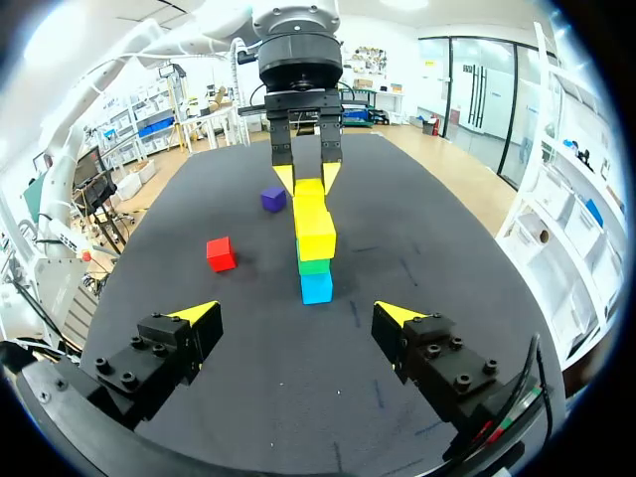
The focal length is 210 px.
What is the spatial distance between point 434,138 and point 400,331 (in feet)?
14.663

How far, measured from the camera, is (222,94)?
182.6 centimetres

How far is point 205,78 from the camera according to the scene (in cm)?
292.2

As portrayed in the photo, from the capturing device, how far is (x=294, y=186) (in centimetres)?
22.5

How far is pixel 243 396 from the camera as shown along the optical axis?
0.461ft

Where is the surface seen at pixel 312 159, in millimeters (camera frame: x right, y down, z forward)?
(21, -179, 504)

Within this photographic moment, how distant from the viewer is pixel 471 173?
2.143 meters

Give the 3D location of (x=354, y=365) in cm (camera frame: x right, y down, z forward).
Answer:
(4.6, 12.4, 16.1)

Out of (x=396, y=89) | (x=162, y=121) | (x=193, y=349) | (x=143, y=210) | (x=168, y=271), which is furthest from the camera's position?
(x=396, y=89)

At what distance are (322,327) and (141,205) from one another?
263.3cm

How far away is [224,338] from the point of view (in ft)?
0.609

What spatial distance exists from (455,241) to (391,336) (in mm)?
278

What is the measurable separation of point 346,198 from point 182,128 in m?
4.286

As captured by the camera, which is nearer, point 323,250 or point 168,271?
point 323,250

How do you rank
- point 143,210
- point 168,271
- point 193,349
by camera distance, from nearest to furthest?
point 193,349 < point 168,271 < point 143,210

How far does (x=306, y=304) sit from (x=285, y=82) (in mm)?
220

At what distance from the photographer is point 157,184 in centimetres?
228.9

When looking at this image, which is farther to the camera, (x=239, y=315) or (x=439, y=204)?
(x=439, y=204)

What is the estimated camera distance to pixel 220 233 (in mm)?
311

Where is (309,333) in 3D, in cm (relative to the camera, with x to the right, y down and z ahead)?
(0.5, 10.1, 19.1)

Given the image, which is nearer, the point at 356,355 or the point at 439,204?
the point at 356,355

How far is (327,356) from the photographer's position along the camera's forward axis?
6.72 inches

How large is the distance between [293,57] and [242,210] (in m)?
0.278
